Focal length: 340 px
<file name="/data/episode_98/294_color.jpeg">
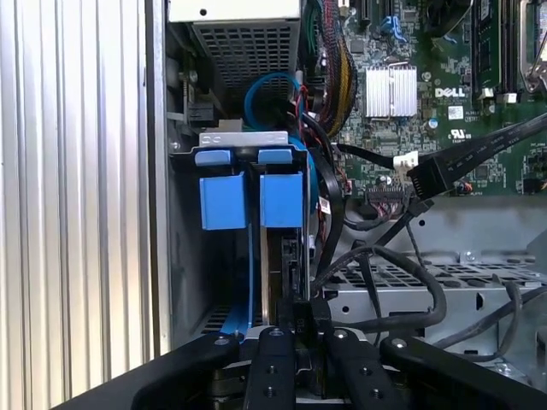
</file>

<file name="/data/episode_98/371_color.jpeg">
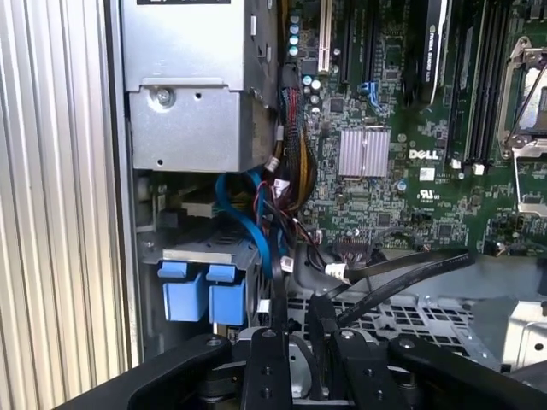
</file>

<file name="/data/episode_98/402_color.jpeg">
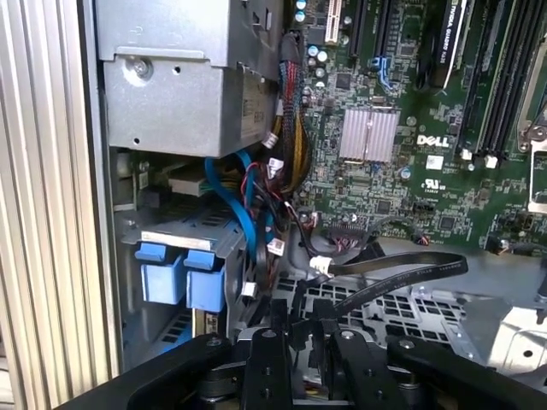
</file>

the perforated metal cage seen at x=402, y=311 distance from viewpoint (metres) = 0.31
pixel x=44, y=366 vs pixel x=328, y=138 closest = pixel x=44, y=366
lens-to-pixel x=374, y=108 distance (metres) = 0.28
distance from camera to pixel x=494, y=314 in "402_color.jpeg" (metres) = 0.25
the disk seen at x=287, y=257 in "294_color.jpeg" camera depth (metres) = 0.17
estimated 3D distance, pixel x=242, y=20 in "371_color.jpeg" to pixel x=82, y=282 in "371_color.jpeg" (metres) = 0.36
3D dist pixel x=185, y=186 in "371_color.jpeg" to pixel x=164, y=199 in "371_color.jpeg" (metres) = 0.02
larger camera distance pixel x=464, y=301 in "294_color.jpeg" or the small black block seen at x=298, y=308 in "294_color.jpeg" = pixel x=464, y=301 in "294_color.jpeg"
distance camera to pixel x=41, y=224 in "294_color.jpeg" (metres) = 0.33
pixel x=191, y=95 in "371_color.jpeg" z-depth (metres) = 0.18
